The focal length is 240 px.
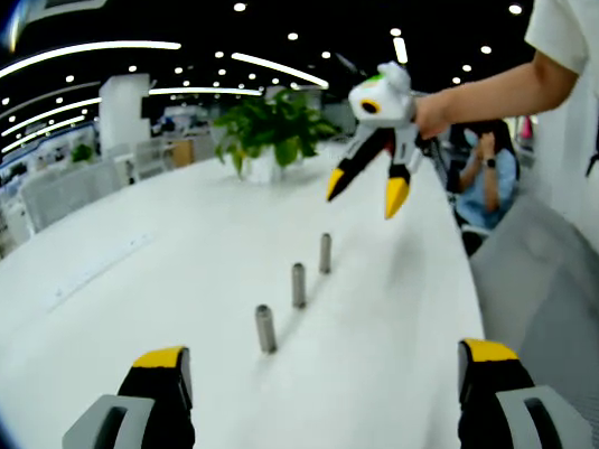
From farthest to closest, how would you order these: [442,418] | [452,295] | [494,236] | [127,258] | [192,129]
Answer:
[192,129]
[127,258]
[494,236]
[452,295]
[442,418]

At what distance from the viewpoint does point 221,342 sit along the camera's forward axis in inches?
8.51

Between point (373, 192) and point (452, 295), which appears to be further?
point (373, 192)

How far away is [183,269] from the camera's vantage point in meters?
0.33

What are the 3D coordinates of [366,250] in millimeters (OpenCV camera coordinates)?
(111, 42, 380)

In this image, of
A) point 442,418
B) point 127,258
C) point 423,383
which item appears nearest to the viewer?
point 442,418

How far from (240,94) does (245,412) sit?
6.82 m

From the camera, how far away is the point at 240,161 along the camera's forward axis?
729 millimetres

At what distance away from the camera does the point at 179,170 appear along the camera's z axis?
103.6 centimetres

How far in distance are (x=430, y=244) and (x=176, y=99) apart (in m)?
6.20

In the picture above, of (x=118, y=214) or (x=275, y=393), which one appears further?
(x=118, y=214)

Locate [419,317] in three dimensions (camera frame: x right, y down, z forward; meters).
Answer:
(0.140, 0.109, 0.238)

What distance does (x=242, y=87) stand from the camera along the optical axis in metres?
5.56

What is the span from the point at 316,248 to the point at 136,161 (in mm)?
3011

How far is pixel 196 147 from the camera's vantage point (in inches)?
155.20

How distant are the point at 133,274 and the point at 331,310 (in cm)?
31.1

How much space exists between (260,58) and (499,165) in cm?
552.8

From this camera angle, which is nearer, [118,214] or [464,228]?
[118,214]

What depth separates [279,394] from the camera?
16.5 cm

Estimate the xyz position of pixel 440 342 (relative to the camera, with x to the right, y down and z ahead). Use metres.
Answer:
(0.151, 0.127, 0.201)

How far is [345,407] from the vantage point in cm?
15.1

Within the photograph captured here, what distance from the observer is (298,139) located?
2.241 feet

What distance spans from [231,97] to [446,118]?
6571mm
